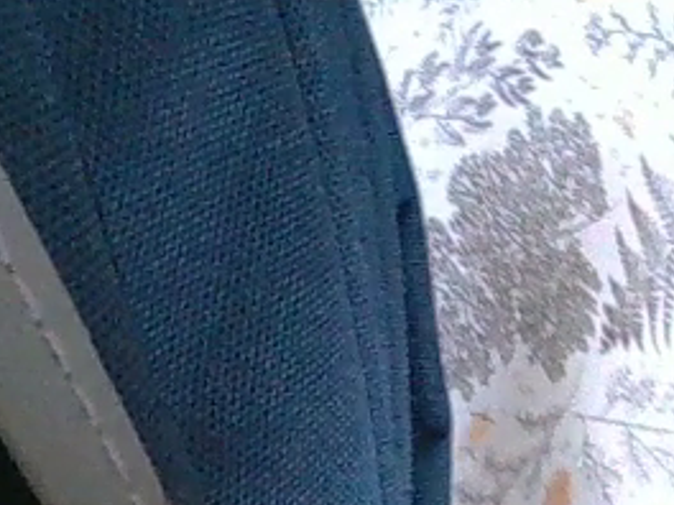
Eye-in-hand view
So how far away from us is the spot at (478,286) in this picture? The distance from the camera to the spot at (478,286) is 36.7 cm.
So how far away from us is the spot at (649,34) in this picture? The distance from the camera to the spot at (649,34) is 45.7 cm.
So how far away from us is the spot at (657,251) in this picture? The distance from the camera to the spot at (657,251) is 46.8 cm.
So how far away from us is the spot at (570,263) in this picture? The distance from the camera to the spot at (570,263) is 41.3 cm.
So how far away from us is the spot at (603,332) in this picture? The distance from the camera to the spot at (603,332) is 43.4 cm.
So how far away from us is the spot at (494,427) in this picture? The distance from the camera to the spot at (494,427) is 37.6 cm.
